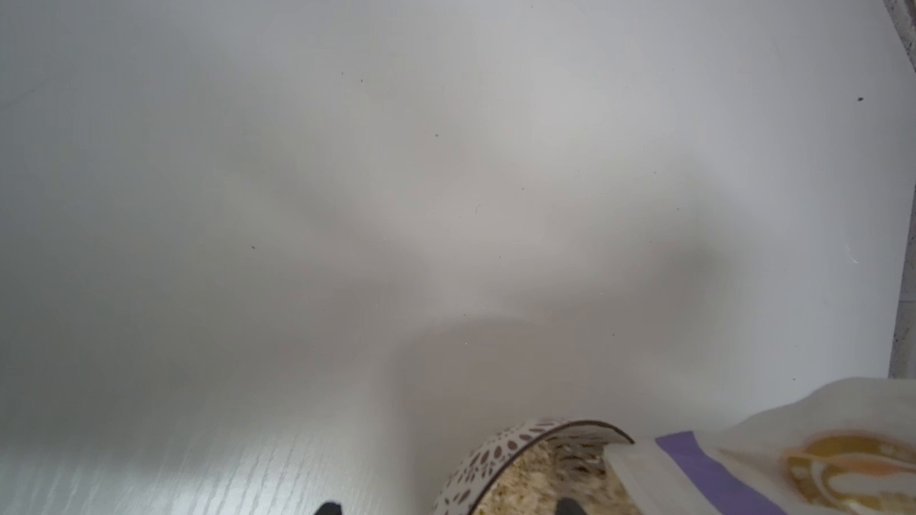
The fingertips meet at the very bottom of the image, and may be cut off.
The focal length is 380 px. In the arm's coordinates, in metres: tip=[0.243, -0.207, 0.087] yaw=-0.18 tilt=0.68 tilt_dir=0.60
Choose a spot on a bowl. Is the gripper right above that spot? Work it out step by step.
Bowl: at (481, 471)
Going straight down, the gripper lands at: (366, 421)
Error right in the image ≈ 0.026 m
Error up in the image ≈ -0.008 m
Image right, in the arm's axes = (cos(yaw), sin(yaw)) = (cos(-0.18), sin(-0.18)) = (0.984, -0.179)
Image up, in the arm's axes = (-sin(yaw), cos(yaw)) = (0.179, 0.984)
Move = error right · image right + error up · image up = 0.026 · (0.984, -0.179) + (-0.008) · (0.179, 0.984) = (0.024, -0.013) m
Goal = tip + move = (0.243, -0.207) + (0.024, -0.013) = (0.267, -0.220) m
Length of the move = √(0.024² + (-0.013)²) = 0.027 m
Lined up (within 0.02 m)? 0.027 ≥ 0.02, so no
